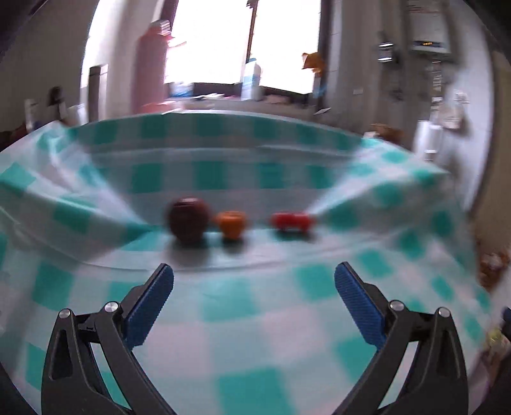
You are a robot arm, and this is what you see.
Question: Is the breadth of the small orange at x=231, y=222 smaller than 3cm? True or false?
Answer: false

Question: distance from camera to the white bottle at x=251, y=91?
Answer: 89.3cm

Question: How far is the small orange at x=231, y=222 away from the white bottle at x=251, y=91?
Answer: 88.9cm

